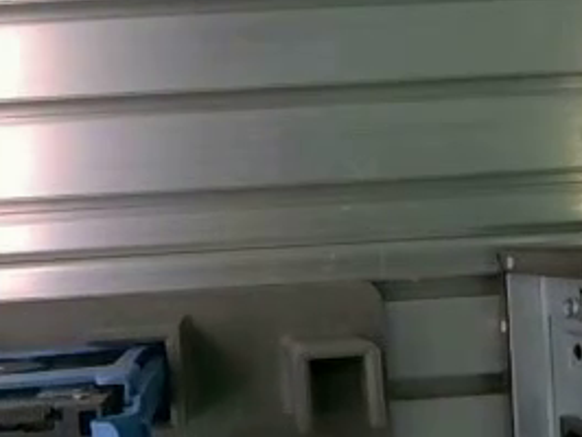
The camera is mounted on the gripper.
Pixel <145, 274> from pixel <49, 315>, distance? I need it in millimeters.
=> 41 mm
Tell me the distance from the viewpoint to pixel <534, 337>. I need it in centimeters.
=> 34.1 cm
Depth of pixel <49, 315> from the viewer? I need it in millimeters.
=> 332 mm
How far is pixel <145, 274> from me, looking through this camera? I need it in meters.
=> 0.339 m
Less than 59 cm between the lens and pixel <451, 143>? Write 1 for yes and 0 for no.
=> 1
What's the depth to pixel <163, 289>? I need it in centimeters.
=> 34.0 cm
